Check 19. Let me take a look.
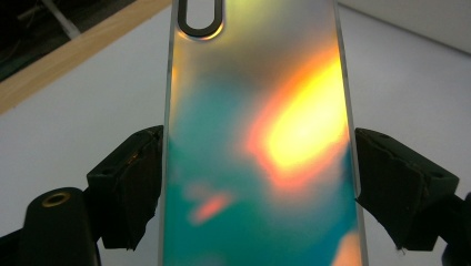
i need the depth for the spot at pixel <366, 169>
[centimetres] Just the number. 8
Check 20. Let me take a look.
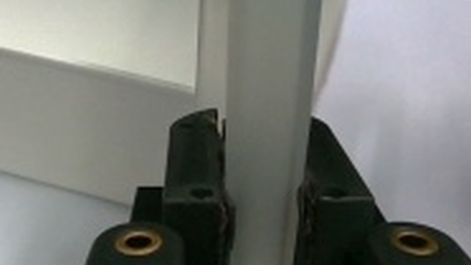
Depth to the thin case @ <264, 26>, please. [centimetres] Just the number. 7
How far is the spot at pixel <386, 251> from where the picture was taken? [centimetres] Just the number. 7
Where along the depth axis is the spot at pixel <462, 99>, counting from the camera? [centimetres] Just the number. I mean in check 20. 34
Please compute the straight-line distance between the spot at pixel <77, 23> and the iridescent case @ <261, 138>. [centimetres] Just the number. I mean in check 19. 186
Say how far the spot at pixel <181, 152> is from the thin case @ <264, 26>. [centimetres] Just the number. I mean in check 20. 3
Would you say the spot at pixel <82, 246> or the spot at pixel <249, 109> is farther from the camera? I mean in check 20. spot at pixel <82, 246>
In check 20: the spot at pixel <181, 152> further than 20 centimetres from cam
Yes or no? no
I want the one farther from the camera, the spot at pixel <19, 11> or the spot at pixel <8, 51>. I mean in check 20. spot at pixel <19, 11>
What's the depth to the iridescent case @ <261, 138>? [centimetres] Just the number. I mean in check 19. 8
